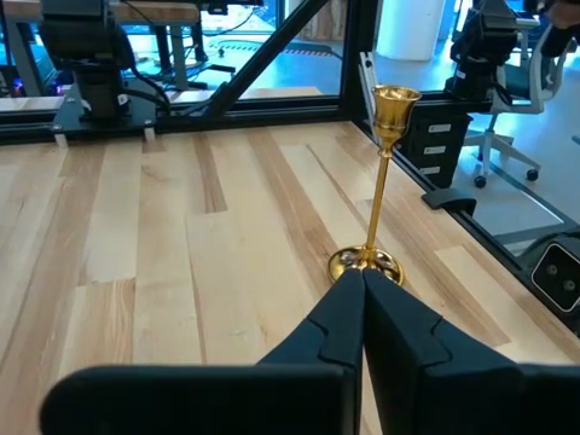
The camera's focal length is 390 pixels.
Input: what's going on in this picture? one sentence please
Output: a black gripper reaches over a wooden tabletop where a shiny gold candlestick-like holder stands, with robot arms and an office chair in the background.
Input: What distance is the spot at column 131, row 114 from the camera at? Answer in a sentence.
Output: Looking through the camera, the spot at column 131, row 114 is about 57.4 centimeters away.
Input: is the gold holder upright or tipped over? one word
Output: upright
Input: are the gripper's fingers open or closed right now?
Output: the gripper looks closed, with its fingers together.
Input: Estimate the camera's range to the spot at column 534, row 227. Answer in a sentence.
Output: The spot at column 534, row 227 appears at a camera distance of 185.3 centimeters.
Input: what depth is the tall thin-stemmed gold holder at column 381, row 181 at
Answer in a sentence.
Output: The distance from the camera to the tall thin-stemmed gold holder at column 381, row 181 comes out to 29.4 centimeters.
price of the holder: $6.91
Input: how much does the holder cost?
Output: it costs $6.91
